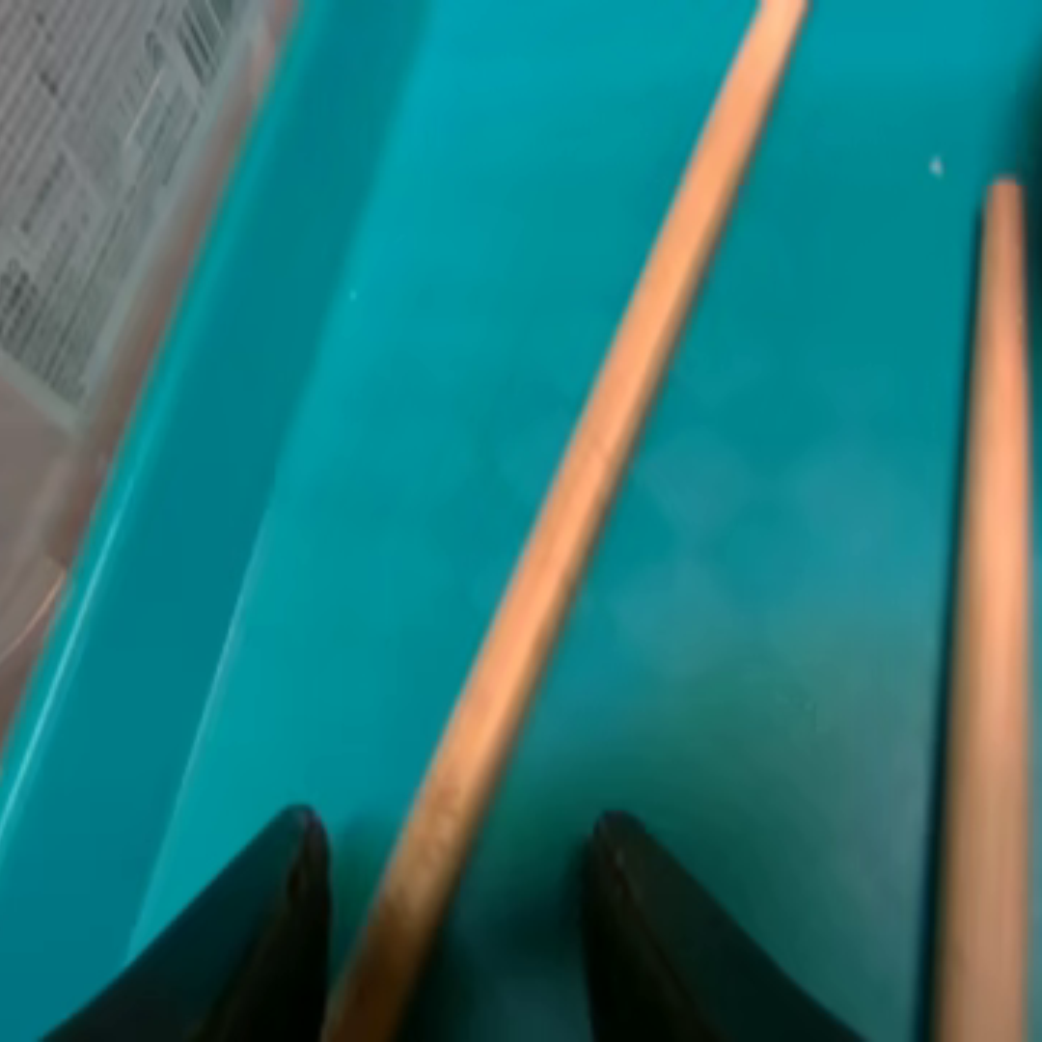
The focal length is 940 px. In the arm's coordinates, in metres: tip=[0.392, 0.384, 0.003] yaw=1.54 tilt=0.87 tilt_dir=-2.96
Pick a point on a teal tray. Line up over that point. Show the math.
Teal tray: pixel (476, 131)
Spot straight below the gripper: (473, 869)
Error right in the picture ≈ 0.000 m
Error up in the picture ≈ 0.112 m
Picture right, in the arm's axes = (cos(yaw), sin(yaw)) = (cos(1.54), sin(1.54)) = (0.031, 1.000)
Picture up, in the arm's axes = (-sin(yaw), cos(yaw)) = (-1.000, 0.031)
Move = error right · picture right + error up · picture up = 0.000 · (0.031, 1.000) + 0.112 · (-1.000, 0.031) = (-0.112, 0.003) m
Target = tip + move = (0.392, 0.384) + (-0.112, 0.003) = (0.280, 0.387) m
Length of the move = √((-0.112)² + 0.003²) = 0.112 m
Already lined up (within 0.02 m)? 0.112 ≥ 0.02, so no
